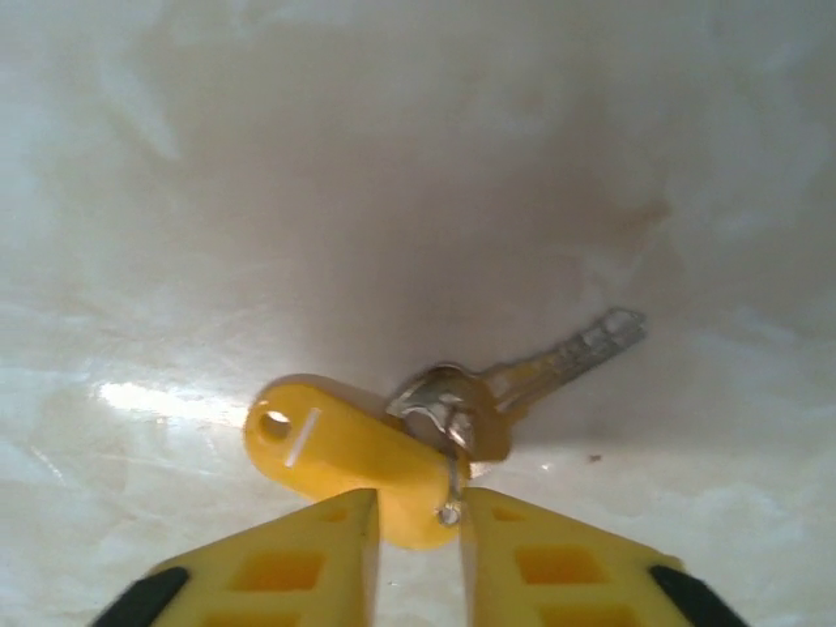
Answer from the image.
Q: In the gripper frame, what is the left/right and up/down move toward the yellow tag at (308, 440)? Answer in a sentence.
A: Pointing the fingers straight at the yellow tag at (308, 440) calls for a shift of 0.022 meters left and 0.006 meters up.
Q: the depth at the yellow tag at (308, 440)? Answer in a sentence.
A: The distance from the camera to the yellow tag at (308, 440) comes out to 0.102 meters.
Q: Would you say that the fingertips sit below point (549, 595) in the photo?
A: No.
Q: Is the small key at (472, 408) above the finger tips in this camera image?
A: Yes.
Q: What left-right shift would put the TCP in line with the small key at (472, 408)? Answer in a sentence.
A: Compared with the fingertips, the small key at (472, 408) sits off to the side by 0.010 meters right.
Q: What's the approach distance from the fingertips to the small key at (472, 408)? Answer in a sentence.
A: Only counting the approach direction, the small key at (472, 408) is forward of the fingertip plane by 0.015 meters.
